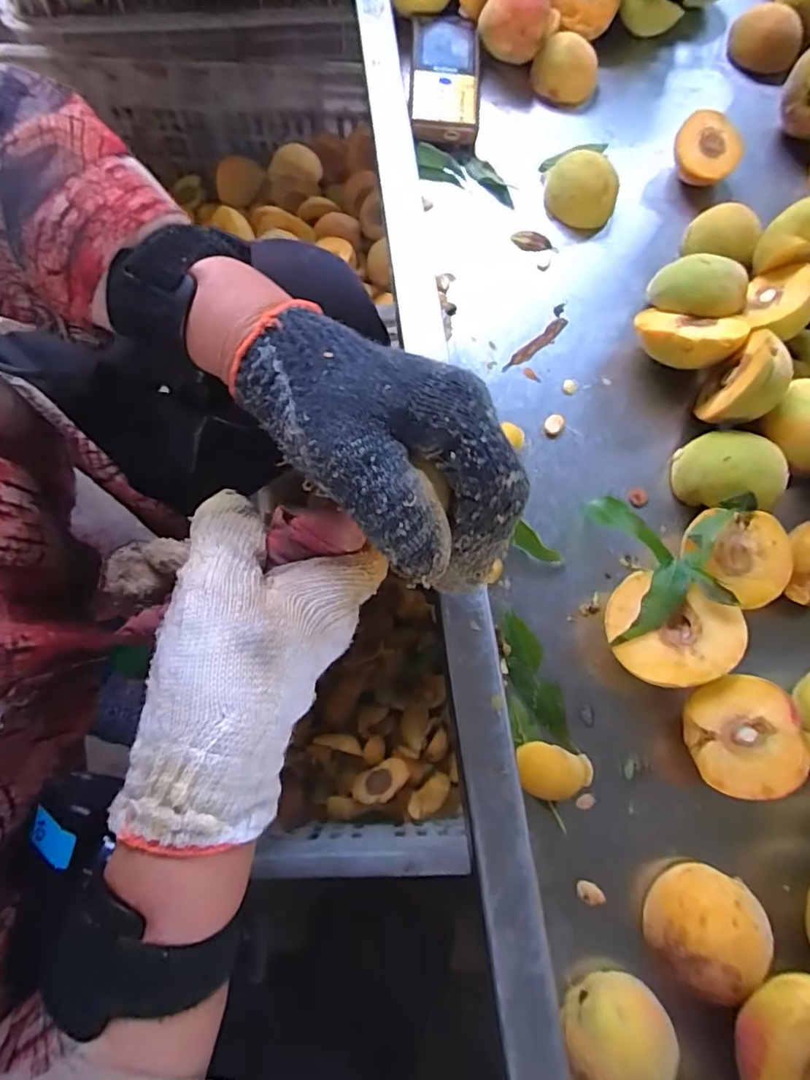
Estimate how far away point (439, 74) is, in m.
0.457
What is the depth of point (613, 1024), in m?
0.243
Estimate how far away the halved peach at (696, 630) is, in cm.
32.1
